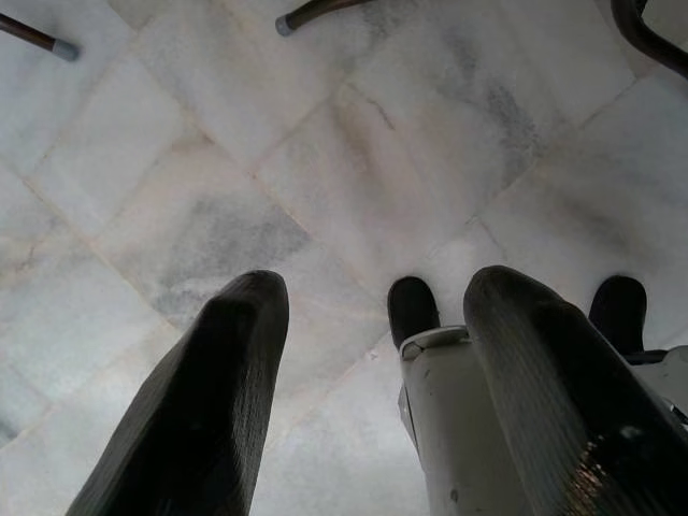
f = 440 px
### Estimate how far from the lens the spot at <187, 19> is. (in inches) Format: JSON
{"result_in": 26}

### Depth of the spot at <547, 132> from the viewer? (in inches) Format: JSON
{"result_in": 25}

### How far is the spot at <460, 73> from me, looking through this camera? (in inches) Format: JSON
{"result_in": 25}

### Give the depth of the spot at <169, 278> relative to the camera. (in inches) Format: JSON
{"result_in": 27}

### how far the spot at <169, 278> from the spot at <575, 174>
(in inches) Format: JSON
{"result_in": 25}

